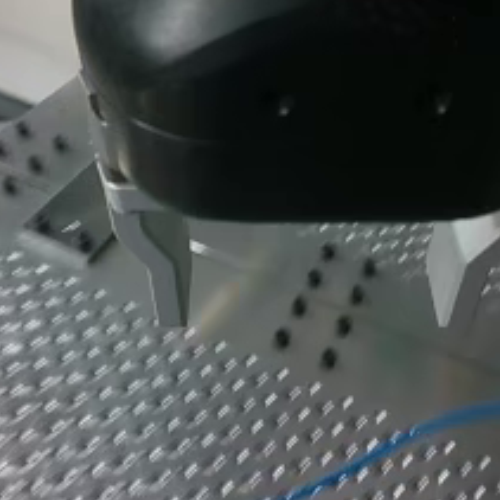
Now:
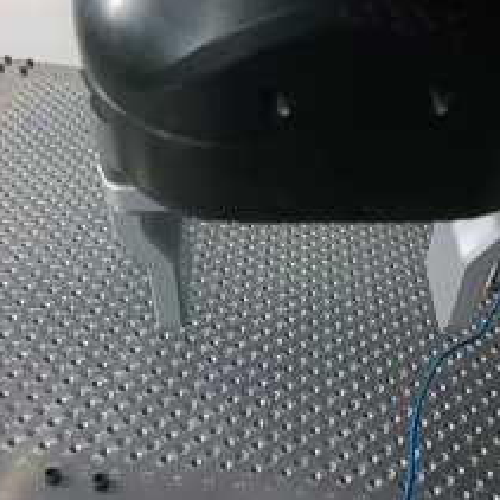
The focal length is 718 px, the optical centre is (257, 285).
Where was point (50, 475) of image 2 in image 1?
[325, 250]
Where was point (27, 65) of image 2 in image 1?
out of view
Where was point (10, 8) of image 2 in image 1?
out of view
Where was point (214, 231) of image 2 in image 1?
hidden
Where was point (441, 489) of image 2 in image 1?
out of view
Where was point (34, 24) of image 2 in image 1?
out of view
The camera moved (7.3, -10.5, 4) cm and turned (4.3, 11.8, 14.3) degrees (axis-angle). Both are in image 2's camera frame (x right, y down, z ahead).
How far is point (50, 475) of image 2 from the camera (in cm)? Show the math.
Same point in image 1: (325, 250)
Lens distortion: small
Corrected for the turn = (325, 250) rotated by (-4.3, -11.8, -14.3) degrees = (174, 306)
Disparity in y = 306 − 475 = -169 px
Pixels from centre = 306 − 285 = 21 px
Depth = (focal length × move down − pixels from centre × move ahead) ÷ disparity = (718 × (-10.5) − 21 × 4) ÷ (-169) = (-7539 − 84) ÷ (-169) = -7623 ÷ (-169) = 45.1 cm
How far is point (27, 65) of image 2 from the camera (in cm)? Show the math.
Same point in image 1: out of view, so can't triangulate
Depth ≈ 96.9 cm
